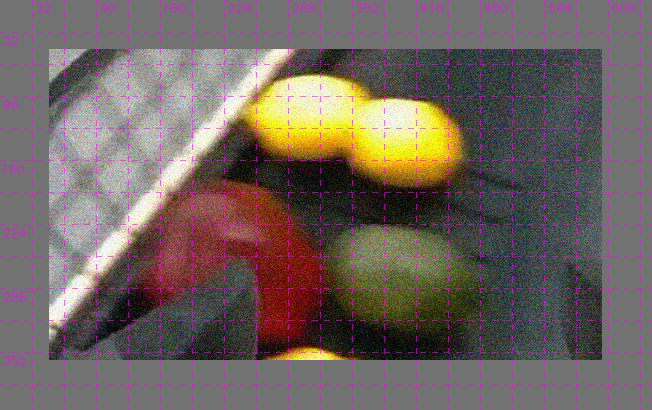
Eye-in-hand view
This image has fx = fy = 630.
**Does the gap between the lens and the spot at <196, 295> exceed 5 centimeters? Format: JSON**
{"estimate": true}

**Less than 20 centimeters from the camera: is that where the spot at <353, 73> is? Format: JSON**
{"estimate": false}

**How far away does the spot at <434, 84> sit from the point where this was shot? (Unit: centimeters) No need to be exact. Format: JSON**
{"estimate_cm": 43}

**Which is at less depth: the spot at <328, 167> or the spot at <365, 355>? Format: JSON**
{"estimate": "spot at <365, 355>"}

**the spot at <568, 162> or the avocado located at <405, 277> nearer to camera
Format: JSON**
{"estimate": "avocado located at <405, 277>"}

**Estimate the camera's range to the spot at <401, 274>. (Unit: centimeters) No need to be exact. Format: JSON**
{"estimate_cm": 30}

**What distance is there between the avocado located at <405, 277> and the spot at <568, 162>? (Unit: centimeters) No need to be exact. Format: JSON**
{"estimate_cm": 16}

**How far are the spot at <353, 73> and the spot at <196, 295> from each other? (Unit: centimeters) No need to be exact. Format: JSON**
{"estimate_cm": 37}

